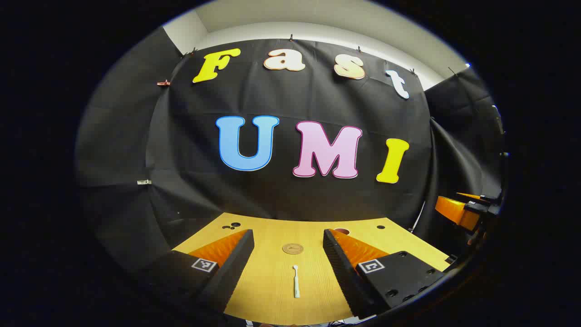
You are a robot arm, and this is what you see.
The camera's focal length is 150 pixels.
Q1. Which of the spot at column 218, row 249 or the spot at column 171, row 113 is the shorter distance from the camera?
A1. spot at column 218, row 249

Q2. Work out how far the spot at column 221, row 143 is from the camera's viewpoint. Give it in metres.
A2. 0.704

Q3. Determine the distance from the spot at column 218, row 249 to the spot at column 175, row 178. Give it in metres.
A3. 0.822

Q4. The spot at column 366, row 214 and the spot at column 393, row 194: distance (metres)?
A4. 0.235

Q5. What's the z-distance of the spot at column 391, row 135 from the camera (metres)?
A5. 0.702

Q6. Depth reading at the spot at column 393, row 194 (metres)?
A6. 0.758

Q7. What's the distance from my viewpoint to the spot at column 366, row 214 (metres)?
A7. 0.792

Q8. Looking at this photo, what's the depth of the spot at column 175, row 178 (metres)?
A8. 0.657

